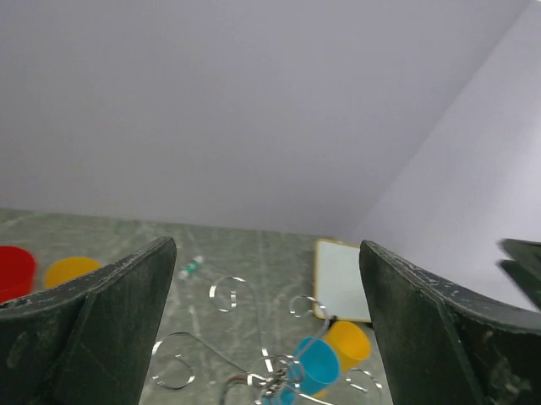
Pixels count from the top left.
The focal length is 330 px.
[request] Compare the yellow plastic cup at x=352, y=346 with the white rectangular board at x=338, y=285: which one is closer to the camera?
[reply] From the camera's viewpoint, the closer of the yellow plastic cup at x=352, y=346 and the white rectangular board at x=338, y=285 is the yellow plastic cup.
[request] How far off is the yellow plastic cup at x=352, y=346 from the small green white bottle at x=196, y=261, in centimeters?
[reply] The distance from the small green white bottle at x=196, y=261 to the yellow plastic cup at x=352, y=346 is 41.5 cm.
